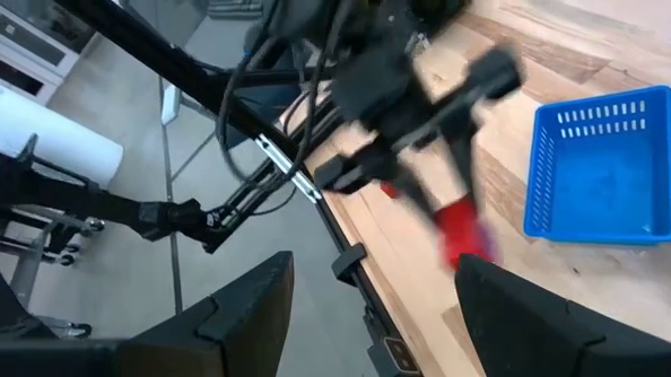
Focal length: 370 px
How far are the tips of the gripper jaws from the blue tray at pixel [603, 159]? A rough figure will do. Don't use digits. Answer: Sixteen inches.
For alignment with the red plug-in block at pixel [465, 236], would you move the gripper left or right? Answer: Right.
Would the red plug-in block at pixel [465, 236] remain out ahead of the end effector after it moves 7 inches forward? True or false? Answer: False.
